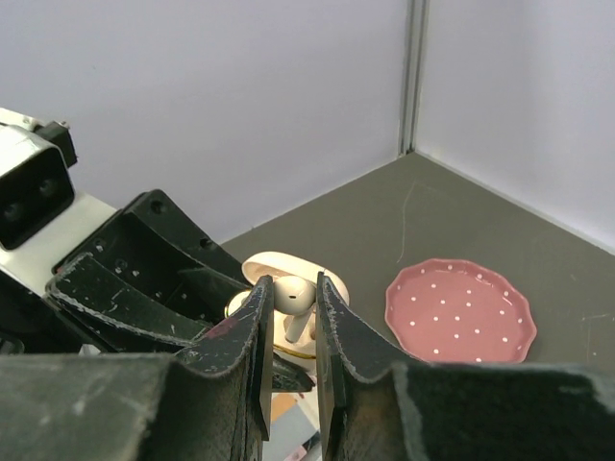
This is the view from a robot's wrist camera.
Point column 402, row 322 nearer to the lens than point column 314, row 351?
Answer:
no
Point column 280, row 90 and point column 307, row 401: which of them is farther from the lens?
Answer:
point column 280, row 90
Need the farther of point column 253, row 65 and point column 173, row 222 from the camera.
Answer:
point column 253, row 65
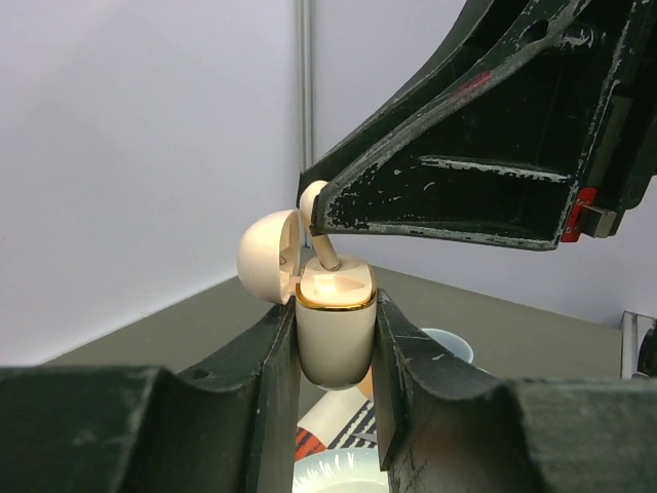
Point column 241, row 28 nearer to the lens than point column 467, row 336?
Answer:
no
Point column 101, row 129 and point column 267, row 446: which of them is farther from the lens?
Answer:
point column 101, row 129
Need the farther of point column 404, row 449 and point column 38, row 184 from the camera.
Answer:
point column 38, row 184
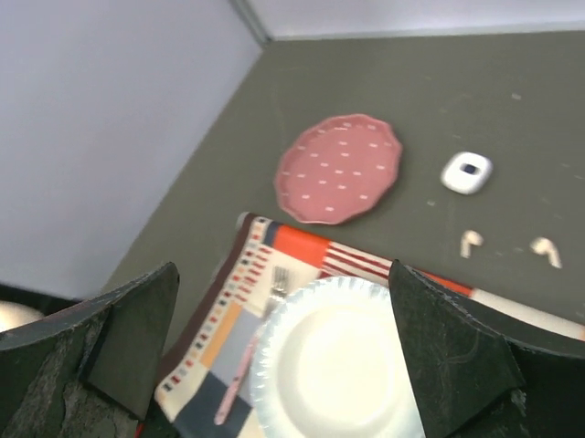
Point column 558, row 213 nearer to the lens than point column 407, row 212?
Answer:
yes
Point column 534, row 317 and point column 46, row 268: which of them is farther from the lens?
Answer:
point column 46, row 268
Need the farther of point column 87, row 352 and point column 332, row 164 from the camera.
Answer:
point column 332, row 164
